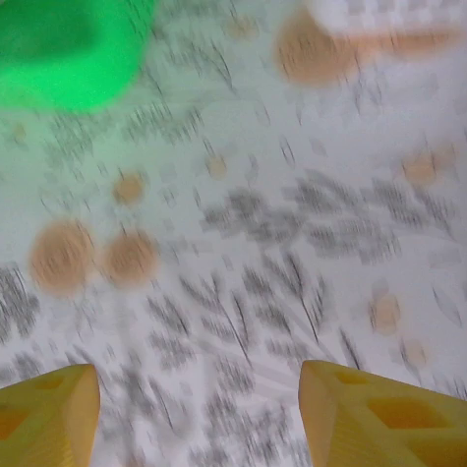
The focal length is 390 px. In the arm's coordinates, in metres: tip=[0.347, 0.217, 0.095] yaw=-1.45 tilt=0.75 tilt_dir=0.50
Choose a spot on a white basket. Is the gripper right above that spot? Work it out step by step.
White basket: at (342, 17)
Where the gripper would land: (258, 359)
Offset right in the picture ≈ 0.048 m
Offset up in the picture ≈ 0.138 m
Picture right, in the arm's axes = (cos(yaw), sin(yaw)) = (cos(-1.45), sin(-1.45)) = (0.121, -0.993)
Picture up, in the arm's axes = (-sin(yaw), cos(yaw)) = (0.993, 0.121)
Move = offset right × picture right + offset up × picture up = 0.048 × (0.121, -0.993) + 0.138 × (0.993, 0.121) = (0.143, -0.031) m
New position = tip + move = (0.347, 0.217) + (0.143, -0.031) = (0.490, 0.186) m
Length of the move = √(0.143² + (-0.031)²) = 0.146 m
Lined up (within 0.02 m)? 0.146 ≥ 0.02, so no
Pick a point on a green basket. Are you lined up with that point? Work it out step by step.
Green basket: at (69, 54)
Where the gripper would land: (258, 359)
Offset right in the picture ≈ -0.060 m
Offset up in the picture ≈ 0.124 m
Picture right, in the arm's axes = (cos(yaw), sin(yaw)) = (cos(-1.45), sin(-1.45)) = (0.121, -0.993)
Picture up, in the arm's axes = (-sin(yaw), cos(yaw)) = (0.993, 0.121)
Move = offset right × picture right + offset up × picture up = -0.060 × (0.121, -0.993) + 0.124 × (0.993, 0.121) = (0.116, 0.075) m
New position = tip + move = (0.347, 0.217) + (0.116, 0.075) = (0.463, 0.292) m
Length of the move = √(0.116² + 0.075²) = 0.138 m
Lined up (within 0.02 m)? 0.138 ≥ 0.02, so no
